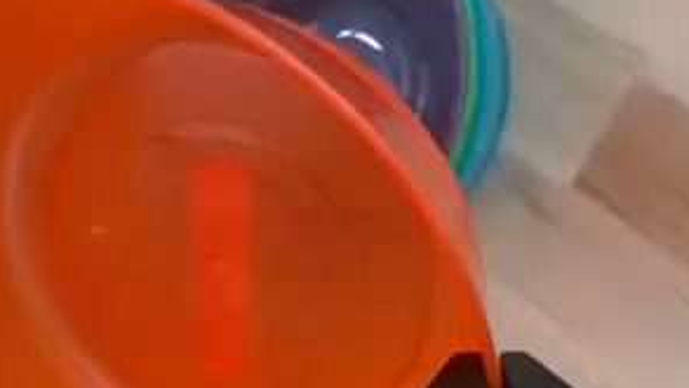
the surface at (579,309) camera depth: 23 cm
the surface at (323,15) depth estimate: 26 cm
camera-to-glossy orange round plastic bowl @ (109,255) distance: 15 cm
the surface at (318,313) distance from viewpoint: 14 cm
